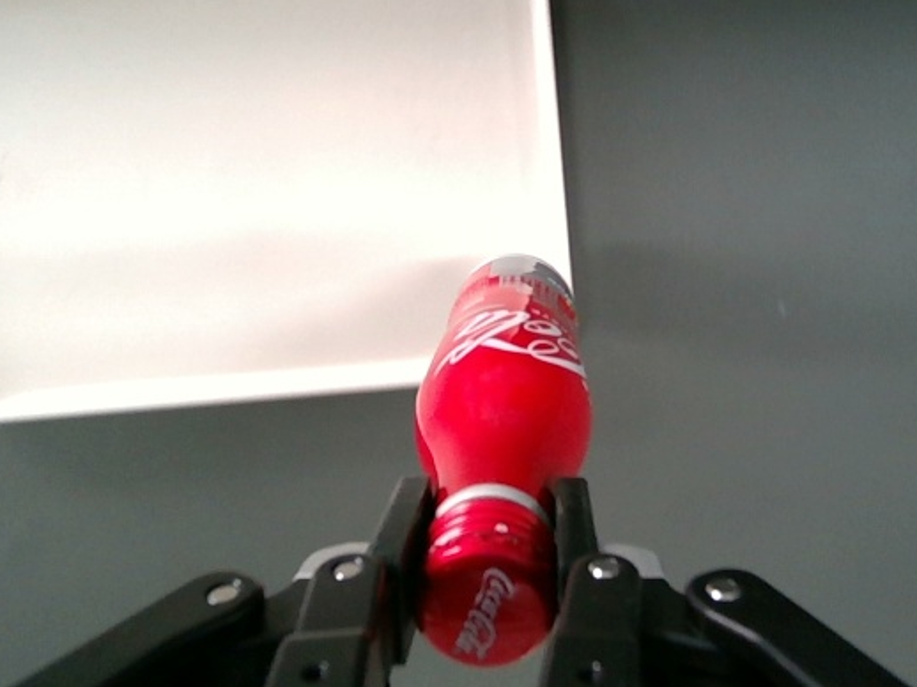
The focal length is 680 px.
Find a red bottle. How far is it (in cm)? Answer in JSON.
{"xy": [505, 395], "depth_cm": 17.2}
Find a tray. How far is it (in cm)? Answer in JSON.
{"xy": [257, 110], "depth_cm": 36.5}
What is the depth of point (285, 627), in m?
0.098
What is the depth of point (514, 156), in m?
0.375
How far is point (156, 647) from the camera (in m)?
0.092
